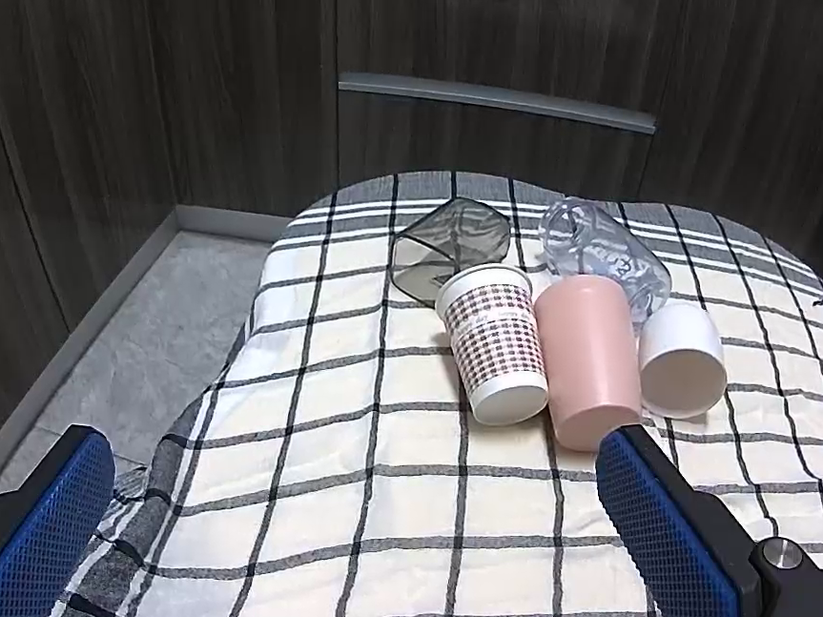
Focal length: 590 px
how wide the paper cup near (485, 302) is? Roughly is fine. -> about 58 millimeters
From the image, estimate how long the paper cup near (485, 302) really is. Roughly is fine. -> about 108 millimeters
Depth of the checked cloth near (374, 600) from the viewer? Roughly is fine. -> about 283 millimeters
